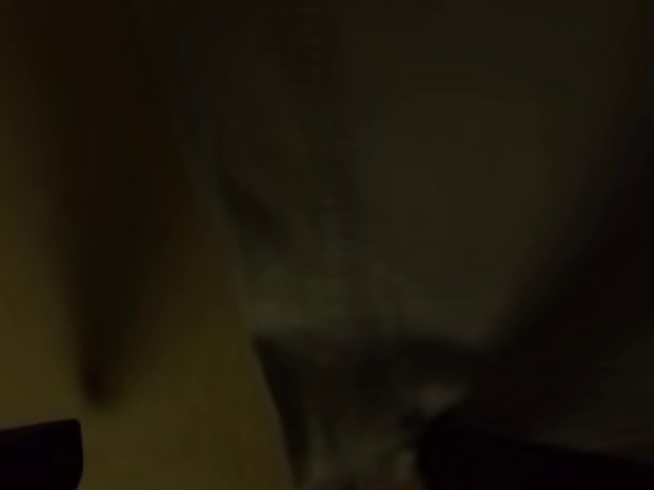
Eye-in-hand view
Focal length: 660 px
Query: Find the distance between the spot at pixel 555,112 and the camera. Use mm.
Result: 88 millimetres.
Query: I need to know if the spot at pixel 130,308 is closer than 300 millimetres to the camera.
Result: Yes.
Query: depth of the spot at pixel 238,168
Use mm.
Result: 92 millimetres.
